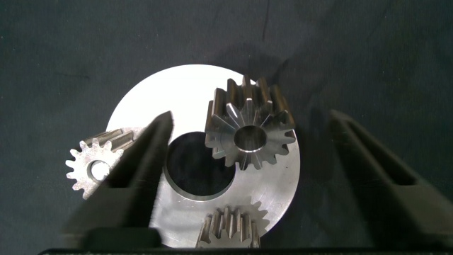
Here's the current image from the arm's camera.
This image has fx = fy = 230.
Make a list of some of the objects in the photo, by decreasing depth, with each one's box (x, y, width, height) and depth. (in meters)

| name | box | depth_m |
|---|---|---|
| round metal plate | [107, 64, 193, 184] | 0.161 |
| metal gear | [196, 207, 64, 41] | 0.147 |
| metal gear | [66, 128, 74, 71] | 0.132 |
| metal gear | [205, 76, 91, 94] | 0.109 |

